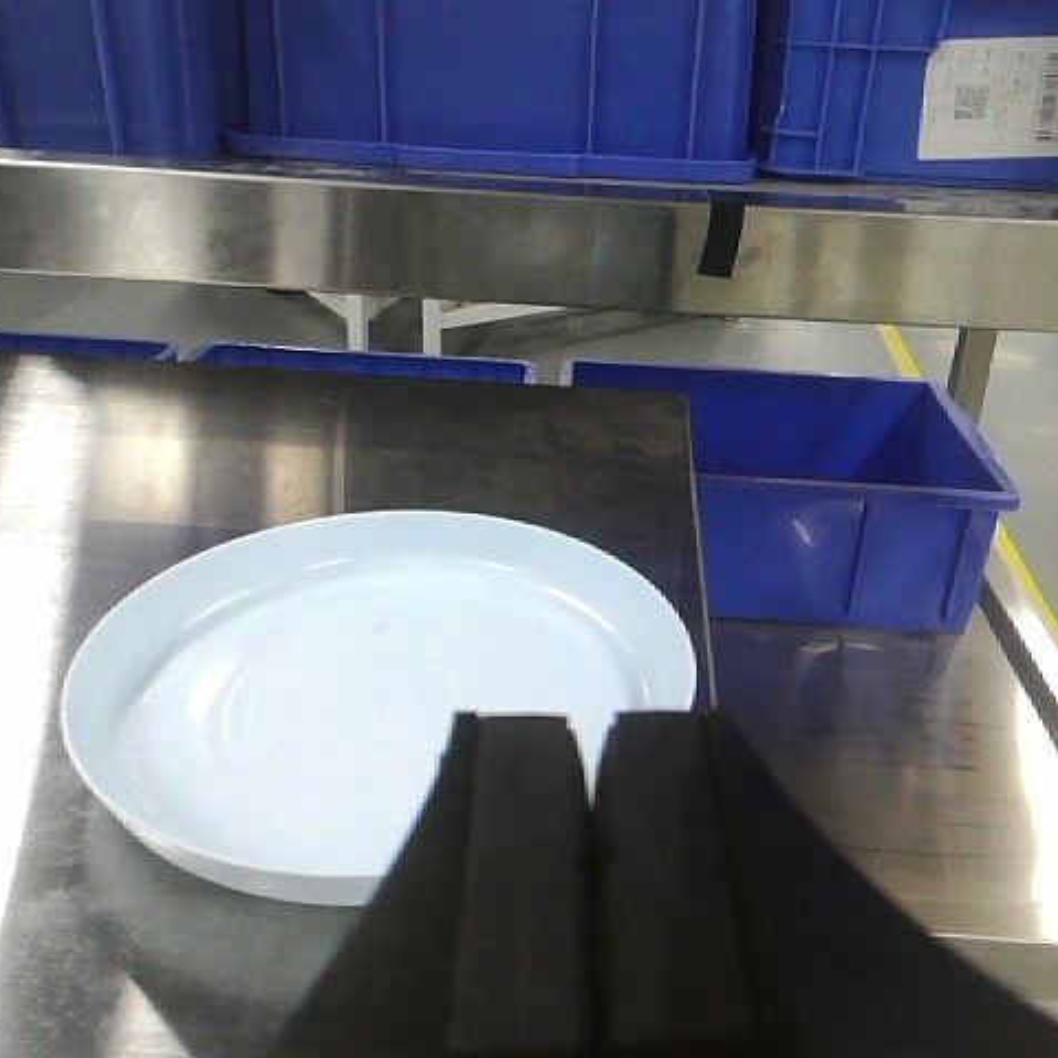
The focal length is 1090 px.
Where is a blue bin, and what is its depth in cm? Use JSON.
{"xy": [488, 87], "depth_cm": 73.8}
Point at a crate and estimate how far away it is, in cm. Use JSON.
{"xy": [851, 494], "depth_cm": 107.6}
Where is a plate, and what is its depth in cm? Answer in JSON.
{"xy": [258, 706], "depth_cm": 34.6}
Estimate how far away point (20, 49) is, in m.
0.63
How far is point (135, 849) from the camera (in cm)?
29.1
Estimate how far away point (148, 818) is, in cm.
29.4
